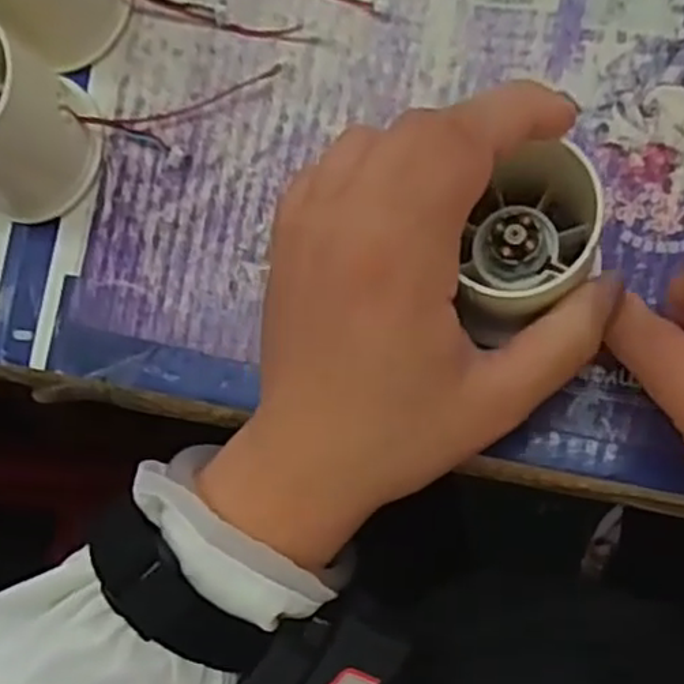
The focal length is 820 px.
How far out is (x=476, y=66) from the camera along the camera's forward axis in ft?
1.05

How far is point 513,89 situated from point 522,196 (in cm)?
5.2

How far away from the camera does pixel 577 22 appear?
1.034 feet

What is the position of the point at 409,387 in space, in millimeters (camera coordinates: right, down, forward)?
(20, 15, 240)

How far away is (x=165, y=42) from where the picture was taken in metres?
0.35

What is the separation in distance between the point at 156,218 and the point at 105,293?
34mm

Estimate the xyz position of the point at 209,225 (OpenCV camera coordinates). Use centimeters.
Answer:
(-4.8, -3.9, 32.8)

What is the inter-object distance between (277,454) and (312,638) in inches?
2.52

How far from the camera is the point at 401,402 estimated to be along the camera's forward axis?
241 millimetres

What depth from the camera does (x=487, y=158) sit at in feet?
0.79

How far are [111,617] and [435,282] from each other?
5.71 inches

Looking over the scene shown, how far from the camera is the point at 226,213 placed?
1.073 ft

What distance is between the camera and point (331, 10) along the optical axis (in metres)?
0.34

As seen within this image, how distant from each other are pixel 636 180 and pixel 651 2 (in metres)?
0.06

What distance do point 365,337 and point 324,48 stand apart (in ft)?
0.46

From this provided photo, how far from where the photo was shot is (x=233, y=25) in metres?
0.34

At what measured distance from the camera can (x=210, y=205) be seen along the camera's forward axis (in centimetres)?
32.9

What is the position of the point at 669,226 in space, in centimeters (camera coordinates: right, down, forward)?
(11.3, -3.7, 29.1)
